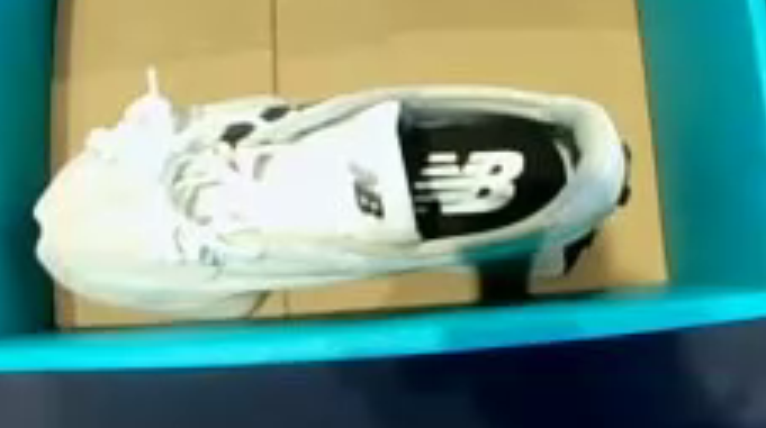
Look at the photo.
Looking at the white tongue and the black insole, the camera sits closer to the white tongue.
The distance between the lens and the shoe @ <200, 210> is 287 millimetres.
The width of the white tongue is 44 millimetres.
